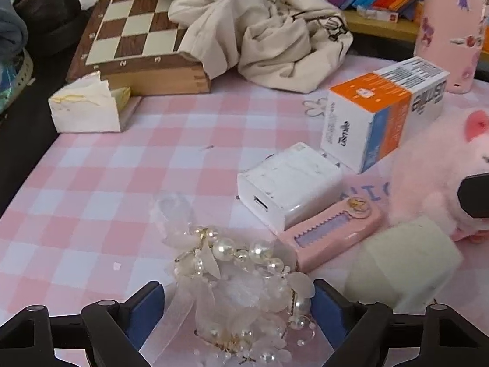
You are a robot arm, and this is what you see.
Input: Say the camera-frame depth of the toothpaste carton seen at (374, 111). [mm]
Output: around 191 millimeters
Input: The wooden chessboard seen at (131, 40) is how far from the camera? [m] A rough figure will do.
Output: around 0.29 meters
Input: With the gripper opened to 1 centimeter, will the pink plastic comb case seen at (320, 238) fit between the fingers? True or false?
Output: false
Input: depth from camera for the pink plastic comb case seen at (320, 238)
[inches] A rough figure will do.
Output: around 7 inches
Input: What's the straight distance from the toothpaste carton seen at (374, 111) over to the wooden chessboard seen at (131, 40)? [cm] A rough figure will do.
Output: around 24 centimeters
